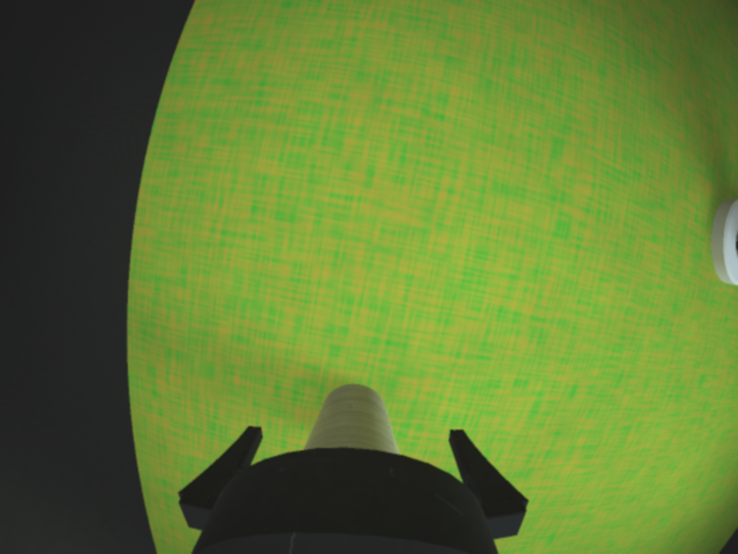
Tell me if the surface at 180,547 is farther away than the surface at 298,174.
Answer:
yes
Roughly how far is the surface at 326,58 from the surface at 36,458 in the actual scene? Roughly is fine.
Answer:
1944 mm
Report the depth value at the surface at 326,58. Roughly is fine.
Answer:
213 mm
